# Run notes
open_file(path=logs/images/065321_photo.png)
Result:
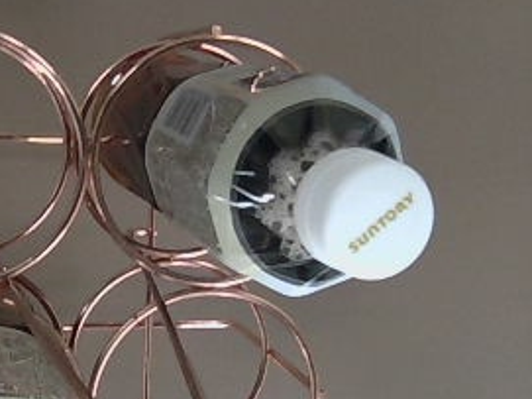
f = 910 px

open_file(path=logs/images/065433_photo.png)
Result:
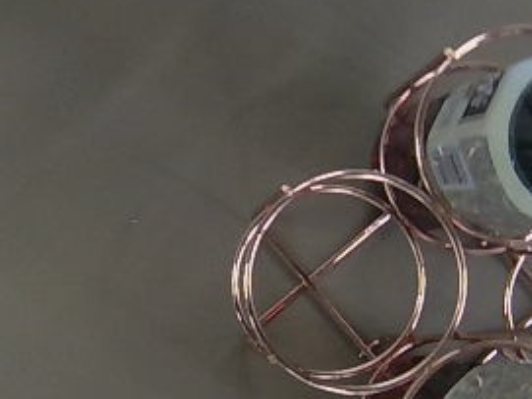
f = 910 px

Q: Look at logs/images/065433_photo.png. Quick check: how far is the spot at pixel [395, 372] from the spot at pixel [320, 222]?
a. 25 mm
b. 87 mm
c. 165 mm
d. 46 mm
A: b
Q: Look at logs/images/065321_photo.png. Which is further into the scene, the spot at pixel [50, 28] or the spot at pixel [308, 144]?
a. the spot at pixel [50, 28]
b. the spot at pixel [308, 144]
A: a
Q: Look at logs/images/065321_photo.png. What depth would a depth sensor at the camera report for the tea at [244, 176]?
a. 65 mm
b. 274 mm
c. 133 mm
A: b
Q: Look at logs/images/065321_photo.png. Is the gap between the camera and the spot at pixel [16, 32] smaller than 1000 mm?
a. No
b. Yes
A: b
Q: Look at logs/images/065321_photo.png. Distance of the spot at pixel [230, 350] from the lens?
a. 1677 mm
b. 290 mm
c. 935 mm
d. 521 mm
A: d
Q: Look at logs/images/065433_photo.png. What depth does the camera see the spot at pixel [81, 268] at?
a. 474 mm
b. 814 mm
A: a
